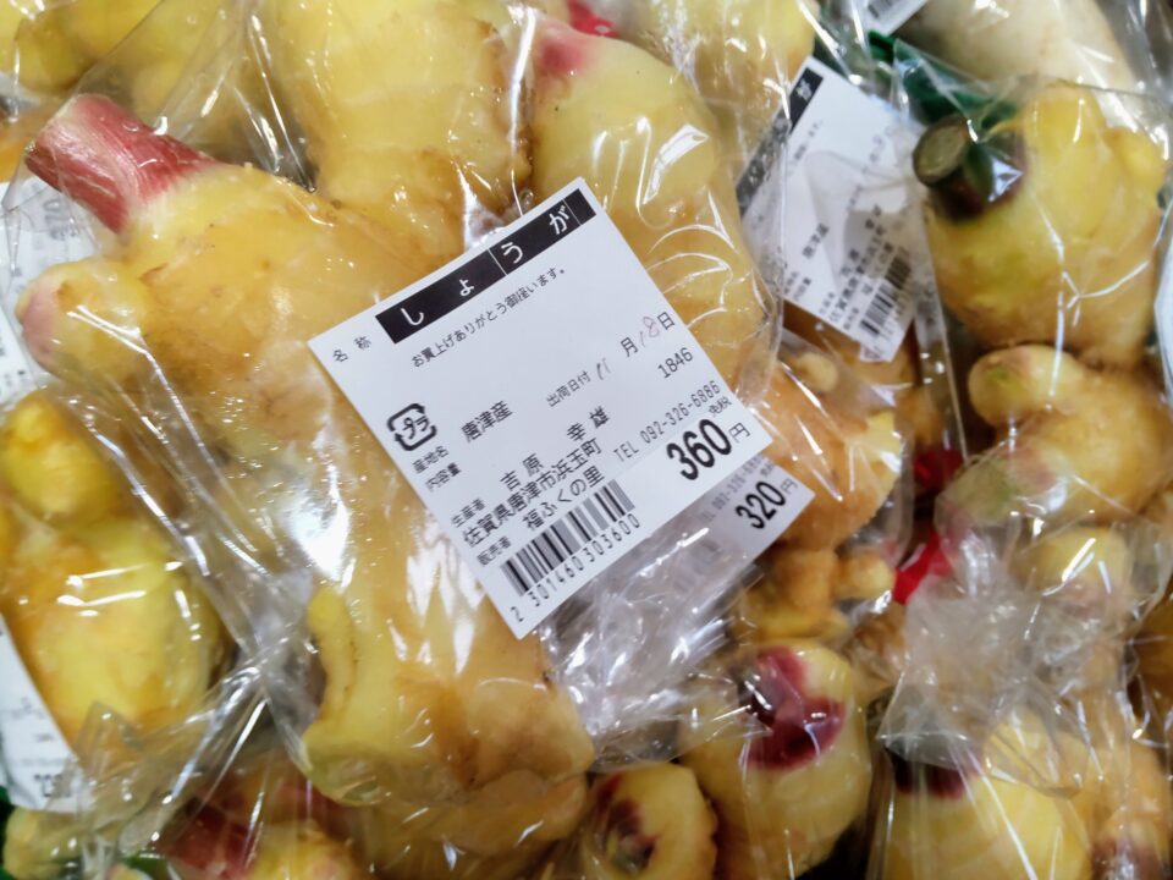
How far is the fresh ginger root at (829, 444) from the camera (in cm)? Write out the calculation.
Opposite edges: (781, 361), (781, 543)
Physical size ≈ 4.1 cm
Apparent size = 543 − 361 = 182 px
Focal length ≈ 810 px
Distance from the camera = focal length × physical size / apparent size = 810 × 4.1 / 182 = 18.2 cm
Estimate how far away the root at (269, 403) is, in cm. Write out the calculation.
Opposite edges: (90, 94), (542, 775)
Physical size ≈ 15.9 cm
Apparent size = √((542 − 90)² + (775 − 94)²) = 817 px
Distance from the camera = focal length × physical size / apparent size = 810 × 15.9 / 817 = 15.8 cm
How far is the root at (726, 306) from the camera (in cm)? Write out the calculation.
Opposite edges: (536, 30), (880, 500)
Physical size ≈ 12.4 cm
Apparent size = √((880 − 536)² + (500 − 30)²) = 582 px
Distance from the camera = focal length × physical size / apparent size = 810 × 12.4 / 582 = 17.3 cm
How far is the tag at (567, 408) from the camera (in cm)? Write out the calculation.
Opposite edges: (447, 264), (645, 541)
Physical size ≈ 5.9 cm
Apparent size = √((645 − 447)² + (541 − 264)²) = 340 px
Distance from the camera = focal length × physical size / apparent size = 810 × 5.9 / 340 = 14.1 cm
